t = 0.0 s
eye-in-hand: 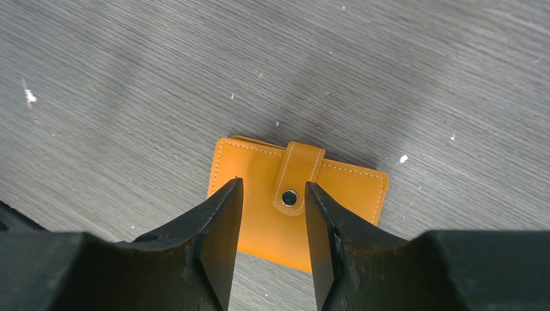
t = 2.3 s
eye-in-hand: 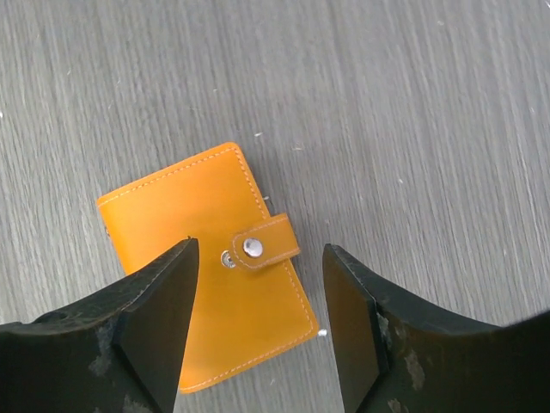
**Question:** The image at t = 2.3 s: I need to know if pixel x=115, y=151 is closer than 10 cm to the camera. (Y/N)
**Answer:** N

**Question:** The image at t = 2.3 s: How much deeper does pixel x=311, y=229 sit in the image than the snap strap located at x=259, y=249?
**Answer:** 3.5 cm

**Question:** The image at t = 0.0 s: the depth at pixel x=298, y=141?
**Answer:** 18.0 cm

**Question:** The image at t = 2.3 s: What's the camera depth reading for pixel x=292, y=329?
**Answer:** 18.2 cm

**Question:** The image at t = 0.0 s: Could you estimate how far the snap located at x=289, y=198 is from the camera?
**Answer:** 16.4 cm

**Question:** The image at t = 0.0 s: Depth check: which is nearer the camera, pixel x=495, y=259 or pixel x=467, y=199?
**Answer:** pixel x=495, y=259

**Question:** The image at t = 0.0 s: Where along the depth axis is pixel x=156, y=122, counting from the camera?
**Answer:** 19.8 cm

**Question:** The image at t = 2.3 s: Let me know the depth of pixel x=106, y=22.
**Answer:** 19.0 cm

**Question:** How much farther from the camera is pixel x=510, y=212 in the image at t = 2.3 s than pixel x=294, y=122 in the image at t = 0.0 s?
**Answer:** 4.7 cm

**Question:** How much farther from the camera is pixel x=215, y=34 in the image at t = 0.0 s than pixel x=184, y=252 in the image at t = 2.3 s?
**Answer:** 5.3 cm

